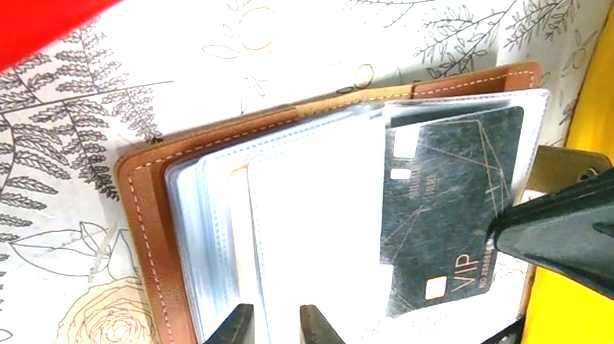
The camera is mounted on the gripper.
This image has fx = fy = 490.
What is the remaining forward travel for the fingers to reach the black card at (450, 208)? 46 mm
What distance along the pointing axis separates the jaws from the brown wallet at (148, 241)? 7 mm
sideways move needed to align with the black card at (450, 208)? 63 mm to the right
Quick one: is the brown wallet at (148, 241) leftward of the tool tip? yes
